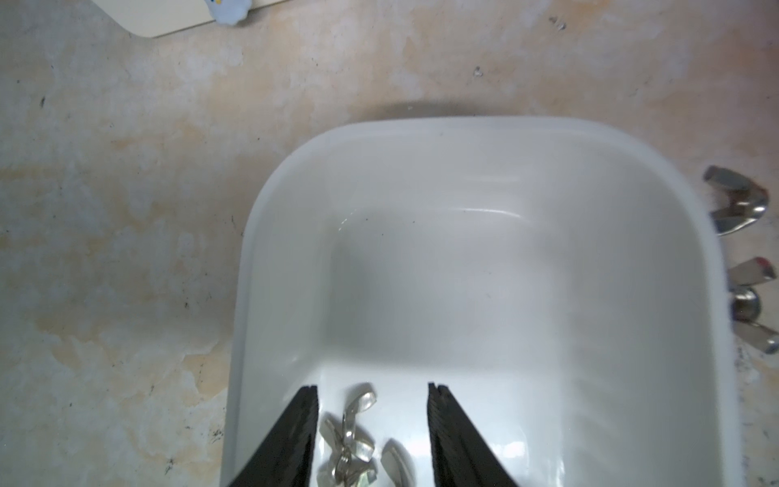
Prompt: What is the full left/right, up/down, forward/back move of the jaws toward the small silver metal wing nut at (349,430)?
[a] 1.7 centimeters to the left, then 6.8 centimeters up, then 3.0 centimeters forward [b] 1.7 centimeters to the left, then 6.8 centimeters down, then 3.0 centimeters forward
Response: [b] 1.7 centimeters to the left, then 6.8 centimeters down, then 3.0 centimeters forward

